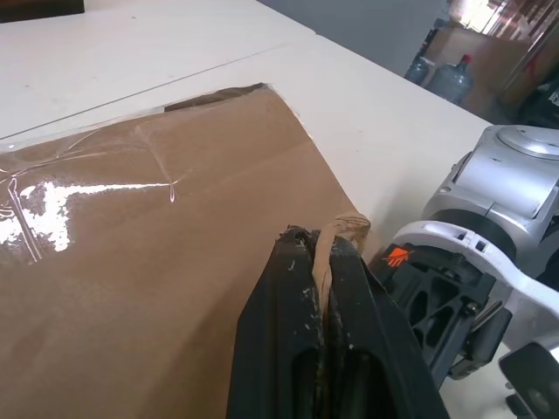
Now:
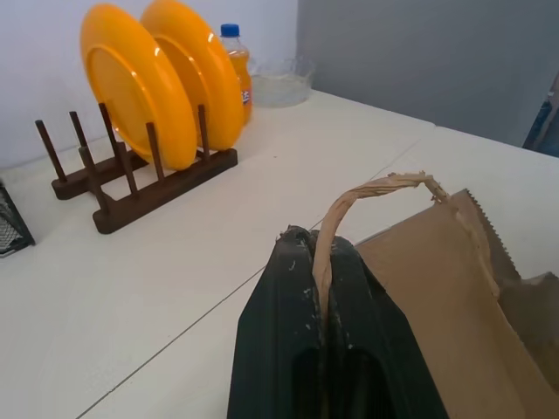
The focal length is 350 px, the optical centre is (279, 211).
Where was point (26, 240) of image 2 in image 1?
out of view
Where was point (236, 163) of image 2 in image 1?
[82, 11]
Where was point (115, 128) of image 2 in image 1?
out of view
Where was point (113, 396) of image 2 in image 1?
out of view
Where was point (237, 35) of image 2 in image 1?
out of view
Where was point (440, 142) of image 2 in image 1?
[313, 48]
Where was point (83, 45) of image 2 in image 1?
out of view
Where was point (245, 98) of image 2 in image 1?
out of view
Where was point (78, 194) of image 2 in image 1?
out of view
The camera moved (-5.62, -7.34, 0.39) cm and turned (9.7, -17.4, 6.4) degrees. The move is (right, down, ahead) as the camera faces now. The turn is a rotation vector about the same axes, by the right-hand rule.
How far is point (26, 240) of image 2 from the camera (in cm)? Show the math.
In image 1: out of view, so can't triangulate
Depth by eye ≈ 35.0 cm
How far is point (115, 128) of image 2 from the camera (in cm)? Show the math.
In image 1: out of view, so can't triangulate
Depth by eye ≈ 43.3 cm
